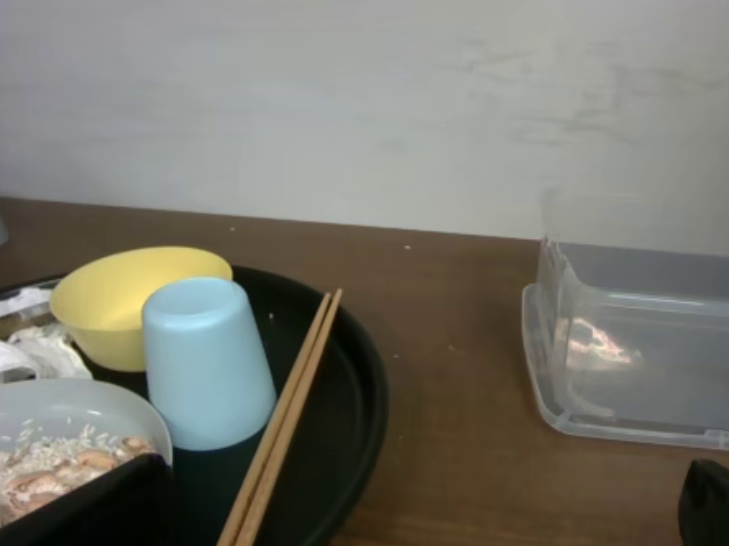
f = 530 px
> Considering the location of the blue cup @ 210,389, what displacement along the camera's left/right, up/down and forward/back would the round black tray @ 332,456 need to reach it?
2.6 in left / 1.7 in up / 0.6 in back
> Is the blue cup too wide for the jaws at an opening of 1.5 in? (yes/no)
yes
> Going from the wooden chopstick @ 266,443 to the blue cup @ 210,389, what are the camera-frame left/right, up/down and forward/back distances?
1.2 in left / 1.3 in up / 0.2 in back
